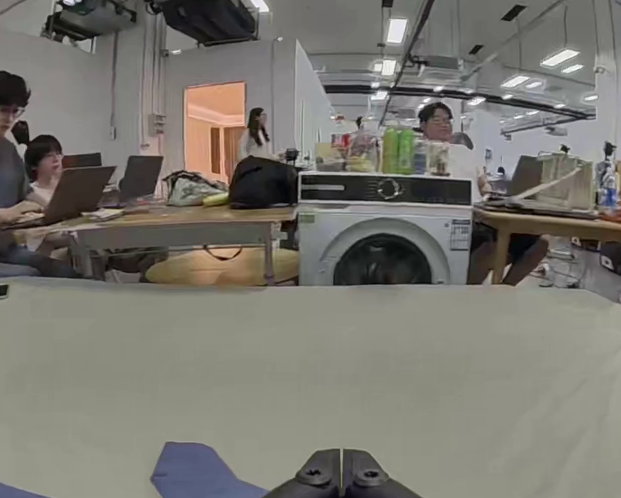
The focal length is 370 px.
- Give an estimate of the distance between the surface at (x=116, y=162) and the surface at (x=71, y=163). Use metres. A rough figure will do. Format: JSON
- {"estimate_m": 1.21}
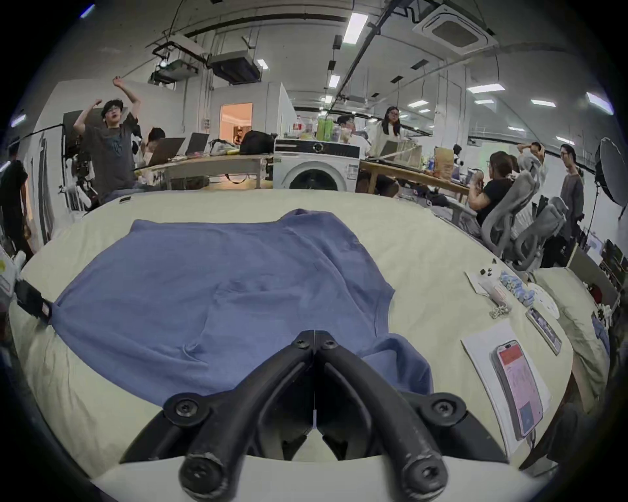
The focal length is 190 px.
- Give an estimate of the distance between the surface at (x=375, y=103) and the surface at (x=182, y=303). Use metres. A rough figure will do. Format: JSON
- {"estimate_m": 9.26}
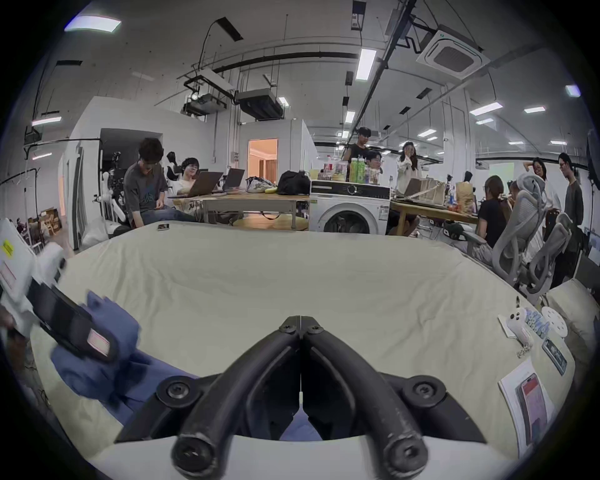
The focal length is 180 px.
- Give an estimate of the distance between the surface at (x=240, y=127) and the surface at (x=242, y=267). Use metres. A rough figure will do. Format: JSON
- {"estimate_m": 6.71}
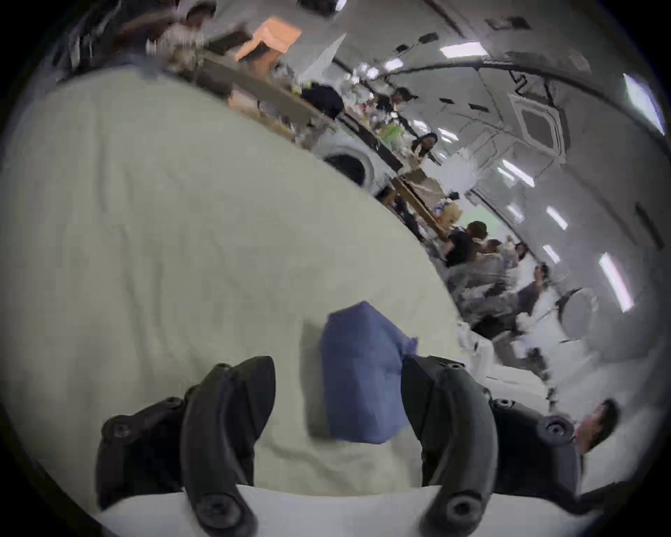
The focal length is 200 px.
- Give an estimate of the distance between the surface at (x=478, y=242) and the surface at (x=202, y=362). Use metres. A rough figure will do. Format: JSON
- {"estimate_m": 2.00}
